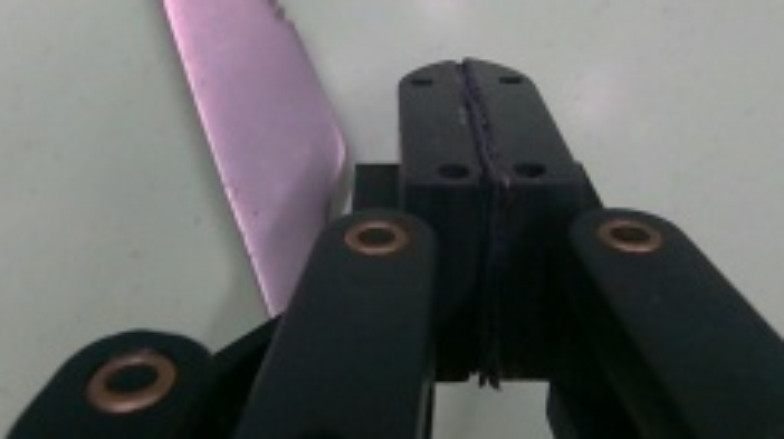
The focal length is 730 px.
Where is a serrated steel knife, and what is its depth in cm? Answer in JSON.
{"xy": [263, 105], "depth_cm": 12.2}
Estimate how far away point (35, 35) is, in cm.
12.6
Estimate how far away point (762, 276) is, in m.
0.132
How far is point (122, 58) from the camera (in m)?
0.127
